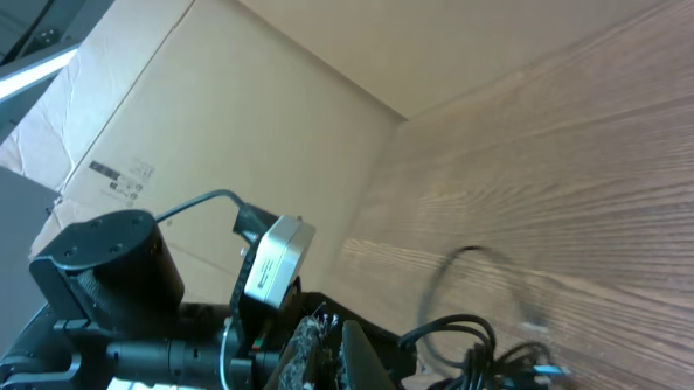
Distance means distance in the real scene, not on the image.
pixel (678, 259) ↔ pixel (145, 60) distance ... 1.06 m
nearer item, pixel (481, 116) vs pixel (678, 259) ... pixel (678, 259)
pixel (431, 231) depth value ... 0.70 m
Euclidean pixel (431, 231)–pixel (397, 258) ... 0.10 m
